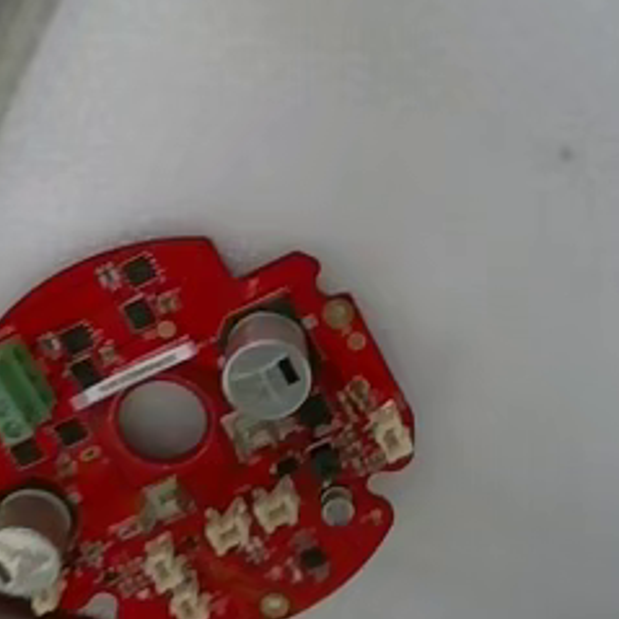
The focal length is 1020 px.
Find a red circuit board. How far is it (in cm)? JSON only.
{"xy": [244, 521], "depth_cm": 20.7}
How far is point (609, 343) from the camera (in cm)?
20.9
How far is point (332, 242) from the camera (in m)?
0.198
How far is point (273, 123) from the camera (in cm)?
18.7
